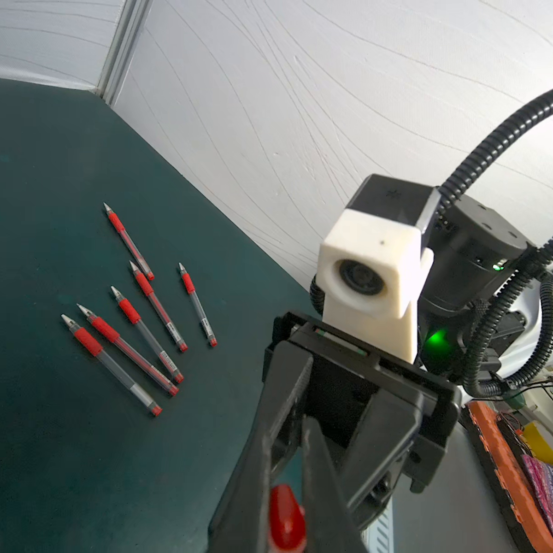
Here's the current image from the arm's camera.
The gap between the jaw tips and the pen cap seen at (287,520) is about 1.9 centimetres.
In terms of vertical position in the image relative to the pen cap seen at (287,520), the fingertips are further up.
